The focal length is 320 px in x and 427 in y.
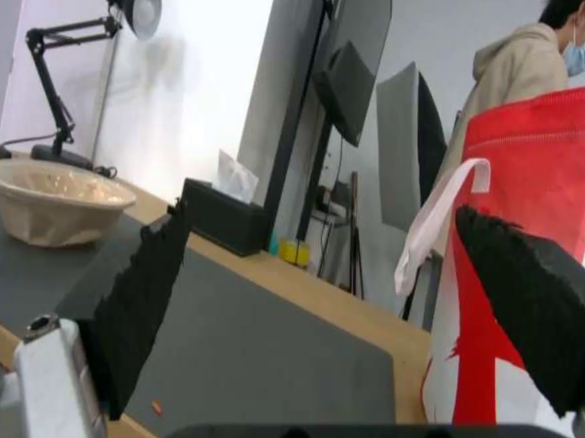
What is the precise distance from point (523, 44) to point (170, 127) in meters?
1.210

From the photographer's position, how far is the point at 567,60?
1149mm

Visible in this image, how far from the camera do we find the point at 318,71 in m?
0.863

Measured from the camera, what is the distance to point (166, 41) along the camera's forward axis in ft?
3.512

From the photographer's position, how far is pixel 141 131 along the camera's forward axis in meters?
1.100

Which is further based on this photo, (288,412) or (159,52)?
(159,52)

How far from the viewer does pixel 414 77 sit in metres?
1.666

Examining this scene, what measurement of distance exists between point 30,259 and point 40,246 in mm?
24

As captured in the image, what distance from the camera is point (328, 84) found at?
3.016ft

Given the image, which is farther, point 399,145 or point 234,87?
point 399,145

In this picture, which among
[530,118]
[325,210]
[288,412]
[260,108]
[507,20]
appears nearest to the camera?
[530,118]

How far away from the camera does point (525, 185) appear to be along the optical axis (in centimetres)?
22.5

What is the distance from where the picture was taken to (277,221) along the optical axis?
4.073 ft

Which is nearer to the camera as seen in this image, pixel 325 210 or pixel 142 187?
pixel 142 187

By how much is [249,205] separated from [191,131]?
357 mm

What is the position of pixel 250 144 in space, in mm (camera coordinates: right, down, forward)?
(-137, -181, 1054)

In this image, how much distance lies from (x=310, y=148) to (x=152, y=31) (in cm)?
73.7

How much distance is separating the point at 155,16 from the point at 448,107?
2.720 m

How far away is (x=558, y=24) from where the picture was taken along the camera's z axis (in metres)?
1.155

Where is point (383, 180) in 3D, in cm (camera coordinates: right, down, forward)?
(61.2, -19.4, 215.8)

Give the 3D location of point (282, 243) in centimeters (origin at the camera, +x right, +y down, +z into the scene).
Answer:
(-3.8, 7.0, 121.1)

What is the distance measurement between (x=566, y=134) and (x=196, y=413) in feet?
1.121

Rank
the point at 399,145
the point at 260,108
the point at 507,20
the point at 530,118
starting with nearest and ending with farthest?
the point at 530,118, the point at 260,108, the point at 399,145, the point at 507,20
